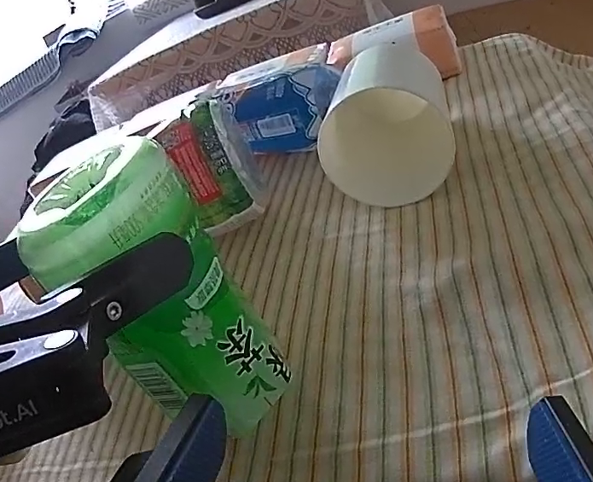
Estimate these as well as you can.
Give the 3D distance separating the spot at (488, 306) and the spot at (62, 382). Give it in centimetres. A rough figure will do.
roughly 17 centimetres

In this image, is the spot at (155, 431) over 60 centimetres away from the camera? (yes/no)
no

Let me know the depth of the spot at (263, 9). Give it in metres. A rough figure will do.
roughly 1.06 metres

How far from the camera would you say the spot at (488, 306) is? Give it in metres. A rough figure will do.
roughly 0.21 metres

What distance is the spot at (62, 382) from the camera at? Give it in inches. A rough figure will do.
roughly 4 inches

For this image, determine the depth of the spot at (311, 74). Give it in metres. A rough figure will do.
roughly 0.36 metres

